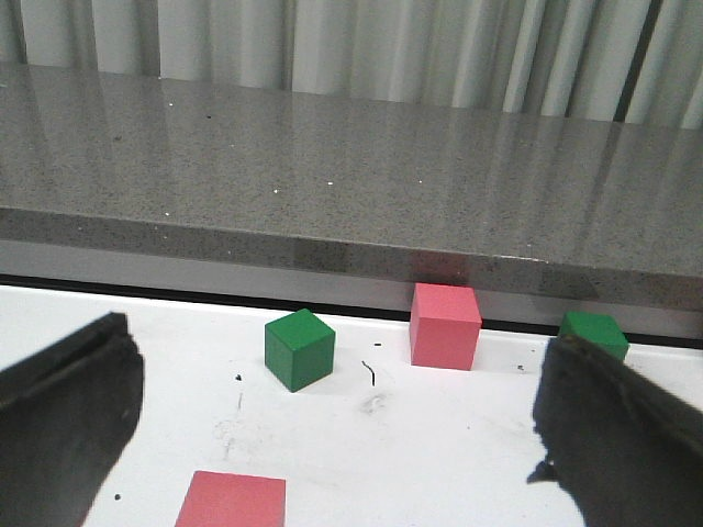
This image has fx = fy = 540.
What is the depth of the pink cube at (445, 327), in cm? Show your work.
Physical size: about 8.1 cm
Opposite edges: (442, 366), (449, 285)
Size in the image = sqrt((449 - 442)^2 + (366 - 285)^2) = 81 px
Distance = focal length * physical size / size in the image = 540 * 8.1 / 81 = 54.0 cm
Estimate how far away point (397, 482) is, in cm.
41.7
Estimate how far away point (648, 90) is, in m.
1.083
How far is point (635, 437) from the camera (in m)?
0.074
